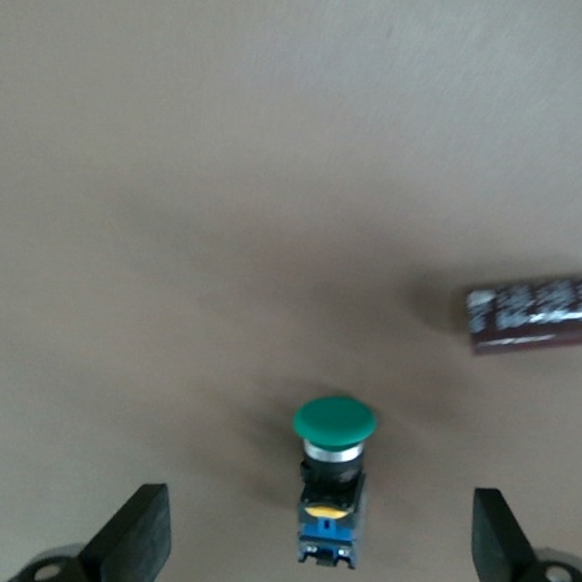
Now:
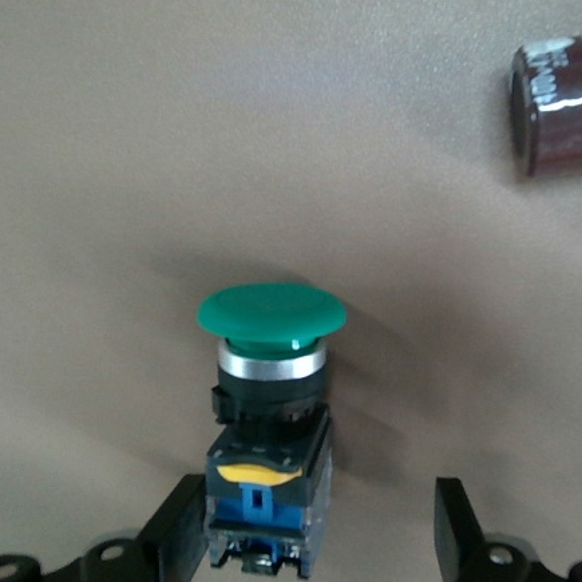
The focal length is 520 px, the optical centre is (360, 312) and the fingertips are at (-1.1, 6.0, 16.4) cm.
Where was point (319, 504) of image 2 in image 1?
[360, 524]
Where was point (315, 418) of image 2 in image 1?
[357, 478]
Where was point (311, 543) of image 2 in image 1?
[356, 548]
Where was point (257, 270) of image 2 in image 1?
[320, 387]
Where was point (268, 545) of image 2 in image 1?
[331, 549]
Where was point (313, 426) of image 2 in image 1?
[356, 482]
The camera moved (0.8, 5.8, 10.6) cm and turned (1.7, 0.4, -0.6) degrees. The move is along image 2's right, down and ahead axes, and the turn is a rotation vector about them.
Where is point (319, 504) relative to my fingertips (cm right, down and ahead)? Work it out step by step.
Same point in image 1: (360, 524)
Lens distortion: small
Without the rotation = (360, 524) rotated by (-1.7, -0.4, 0.6) degrees = (354, 542)
Shift in y = 542 − 504 = 38 px
Pixels from centre = 542 − 312 = 230 px
Depth = (focal length × move down − pixels from centre × move ahead) ÷ shift = (520 × 5.8 − 230 × 10.6) ÷ 38 = (3016 − 2438) ÷ 38 = 578 ÷ 38 = 15.2 cm
Right of the camera = (x − centre x) × depth ÷ focal length = (319 − 360) × 15.2 ÷ 520 = -1.2 cm
Down from the camera = (y − centre y) × depth ÷ focal length = (504 − 312) × 15.2 ÷ 520 = 5.6 cm
Offset = (right, down, depth) − fingertips = (-1.2, 5.6, 15.2) − (-1.1, 6.0, 16.4) = (-0.1, -0.4, -1.2) cm
Is that point where the fingertips would close? yes
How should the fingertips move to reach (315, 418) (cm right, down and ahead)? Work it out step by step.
Same point in image 1: (357, 478)
Lens distortion: small
Without the rotation = (357, 478) rotated by (-1.7, -0.4, 0.6) degrees = (351, 495)
Shift in y = 495 − 418 = 77 px
Pixels from centre = 495 − 312 = 183 px
Depth = (focal length × move down − pixels from centre × move ahead) ÷ shift = (520 × 5.8 − 183 × 10.6) ÷ 77 = (3016 − 1939.8) ÷ 77 = 1076.2 ÷ 77 = 14.0 cm
Right of the camera = (x − centre x) × depth ÷ focal length = (315 − 360) × 14.0 ÷ 520 = -1.2 cm
Down from the camera = (y − centre y) × depth ÷ focal length = (418 − 312) × 14.0 ÷ 520 = 2.9 cm
Offset = (right, down, depth) − fingertips = (-1.2, 2.9, 14.0) − (-1.1, 6.0, 16.4) = (-0.1, -3.1, -2.4) cm
Is that point where the fingertips would close? no
